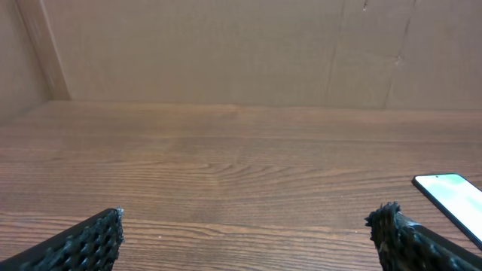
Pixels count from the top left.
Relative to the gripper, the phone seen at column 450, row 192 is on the right.
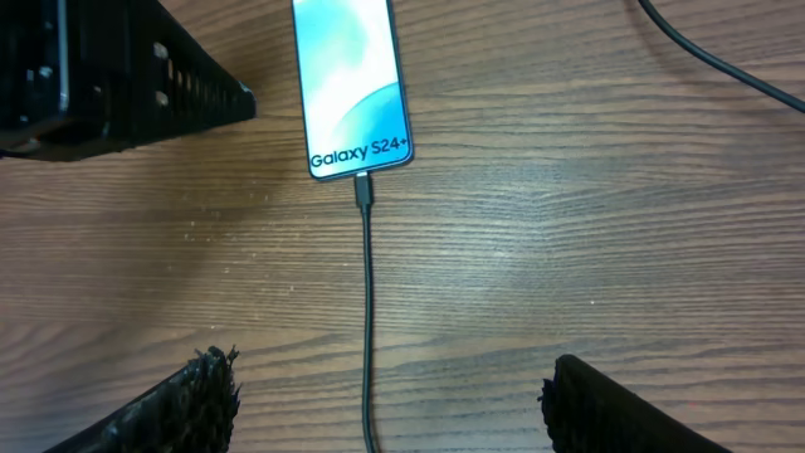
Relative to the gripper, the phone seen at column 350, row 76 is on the left.
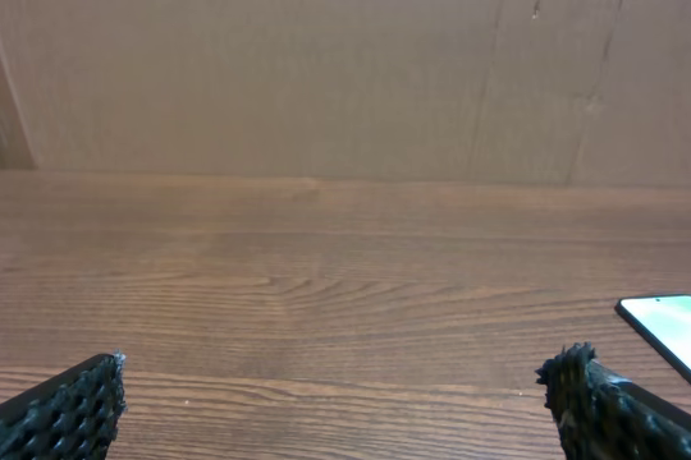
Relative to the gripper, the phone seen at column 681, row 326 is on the right.
